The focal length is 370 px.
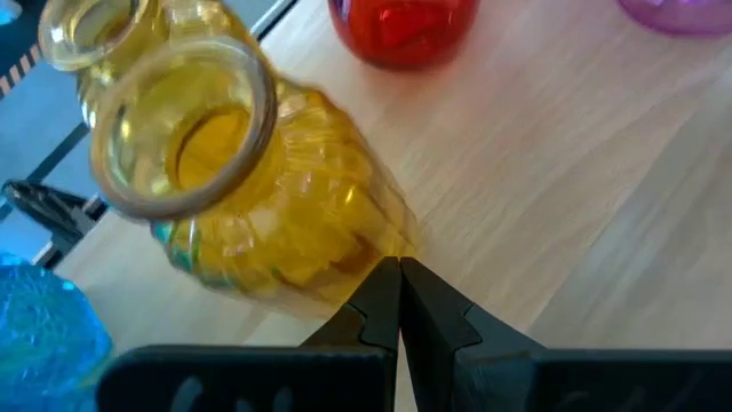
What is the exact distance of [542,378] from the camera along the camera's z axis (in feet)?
0.119

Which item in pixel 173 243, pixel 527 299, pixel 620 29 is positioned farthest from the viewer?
pixel 620 29

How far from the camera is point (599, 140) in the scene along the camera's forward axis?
15.6 centimetres

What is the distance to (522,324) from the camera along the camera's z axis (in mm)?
144

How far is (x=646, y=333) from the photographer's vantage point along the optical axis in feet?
0.555

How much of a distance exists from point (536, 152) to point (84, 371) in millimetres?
218

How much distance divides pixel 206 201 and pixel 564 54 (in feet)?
0.559

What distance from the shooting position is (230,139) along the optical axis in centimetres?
9.2

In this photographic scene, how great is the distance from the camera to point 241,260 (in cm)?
8.6

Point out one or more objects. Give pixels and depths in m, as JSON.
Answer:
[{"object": "ribbed yellow vase", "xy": [239, 182], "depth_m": 0.082}]

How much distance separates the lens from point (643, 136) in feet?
0.501

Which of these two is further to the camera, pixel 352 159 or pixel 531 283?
pixel 531 283

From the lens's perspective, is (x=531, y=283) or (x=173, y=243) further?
(x=531, y=283)

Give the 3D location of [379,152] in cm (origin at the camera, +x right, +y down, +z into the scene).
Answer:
(0.5, -2.7, 17.6)

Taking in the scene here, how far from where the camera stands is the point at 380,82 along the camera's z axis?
18.6 cm

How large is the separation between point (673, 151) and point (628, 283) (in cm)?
7.4

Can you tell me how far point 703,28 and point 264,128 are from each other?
0.188 metres

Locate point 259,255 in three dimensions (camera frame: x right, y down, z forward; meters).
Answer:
(-0.026, 0.011, 0.087)
